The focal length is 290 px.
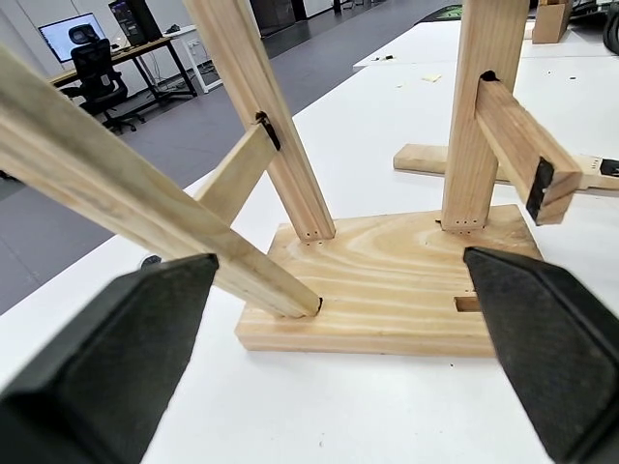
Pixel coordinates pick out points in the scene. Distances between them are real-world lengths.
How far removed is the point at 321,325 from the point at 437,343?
0.258 ft

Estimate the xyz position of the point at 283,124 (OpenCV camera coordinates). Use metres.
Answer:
(-0.029, -0.085, 0.203)

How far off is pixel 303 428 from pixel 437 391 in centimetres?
9.1

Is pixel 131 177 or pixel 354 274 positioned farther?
pixel 354 274

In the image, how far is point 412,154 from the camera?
14.47 inches

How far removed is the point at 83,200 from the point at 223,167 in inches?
2.85

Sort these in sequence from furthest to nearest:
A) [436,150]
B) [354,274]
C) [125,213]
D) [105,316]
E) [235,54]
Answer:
[436,150] > [354,274] > [235,54] > [125,213] > [105,316]

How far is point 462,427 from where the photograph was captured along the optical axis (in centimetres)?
17.0

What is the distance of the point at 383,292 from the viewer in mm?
220

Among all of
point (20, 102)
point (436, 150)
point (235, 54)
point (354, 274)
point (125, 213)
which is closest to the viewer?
point (20, 102)

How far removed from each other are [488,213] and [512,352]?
7.35 inches

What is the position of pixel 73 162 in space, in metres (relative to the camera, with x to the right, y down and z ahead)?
(-0.082, -0.027, 0.095)

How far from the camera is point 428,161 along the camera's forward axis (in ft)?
1.157

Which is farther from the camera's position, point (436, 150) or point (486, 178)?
point (436, 150)

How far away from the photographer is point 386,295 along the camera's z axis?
21.8 cm

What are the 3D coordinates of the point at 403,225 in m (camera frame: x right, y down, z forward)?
(0.072, -0.020, 0.266)

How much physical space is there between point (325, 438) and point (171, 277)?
16.2 centimetres

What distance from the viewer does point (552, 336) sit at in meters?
0.062

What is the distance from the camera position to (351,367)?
0.215m

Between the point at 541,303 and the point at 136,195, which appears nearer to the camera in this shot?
the point at 541,303

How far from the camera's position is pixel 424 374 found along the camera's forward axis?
20.1 cm

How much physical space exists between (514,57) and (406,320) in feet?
0.546

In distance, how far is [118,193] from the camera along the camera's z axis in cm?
10.6
